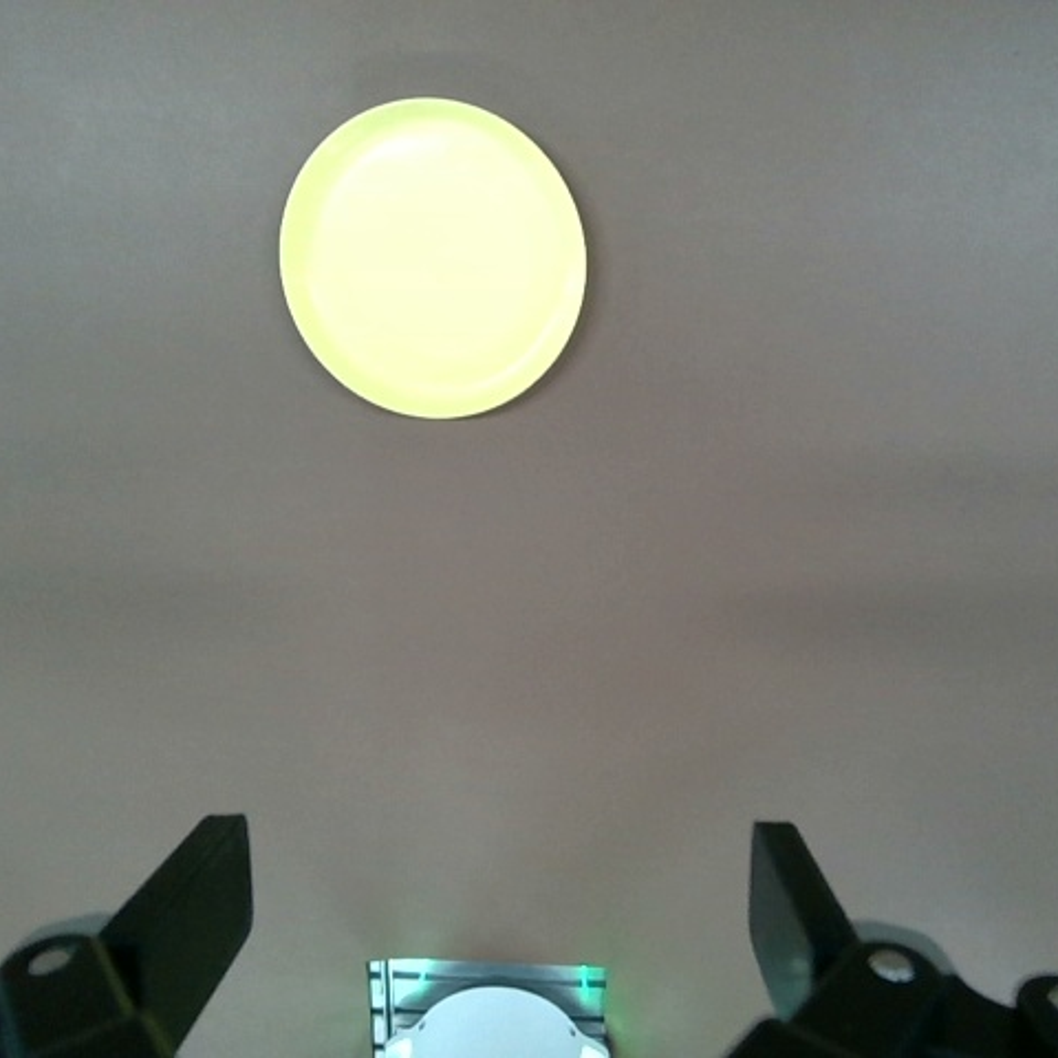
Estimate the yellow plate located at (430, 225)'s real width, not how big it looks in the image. ~18.6cm
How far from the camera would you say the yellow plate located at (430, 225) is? ~52.1cm
